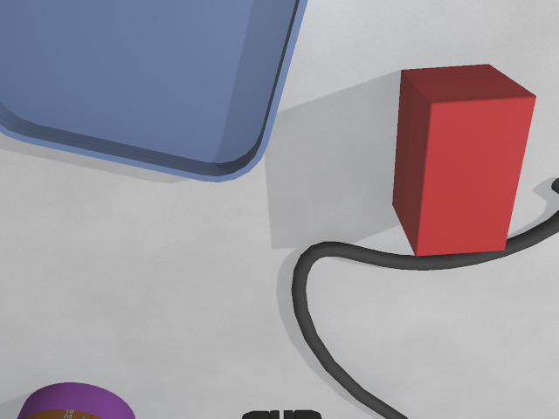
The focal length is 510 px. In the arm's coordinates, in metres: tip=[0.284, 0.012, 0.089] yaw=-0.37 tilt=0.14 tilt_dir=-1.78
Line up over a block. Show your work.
Block: at (458, 157)
Spot straight below the gripper: (271, 178)
Error right in the picture ≈ 0.054 m
Error up in the picture ≈ 0.023 m
Picture right, in the arm's axes = (cos(yaw), sin(yaw)) = (cos(-0.37), sin(-0.37)) = (0.932, -0.362)
Picture up, in the arm's axes = (-sin(yaw), cos(yaw)) = (0.362, 0.932)
Move = error right × picture right + error up × picture up = 0.054 × (0.932, -0.362) + 0.023 × (0.362, 0.932) = (0.059, 0.002) m
Target = tip + move = (0.284, 0.012) + (0.059, 0.002) = (0.343, 0.014) m
Length of the move = √(0.059² + 0.002²) = 0.059 m
Lined up before moving (within 0.02 m)? 0.059 ≥ 0.02, so no
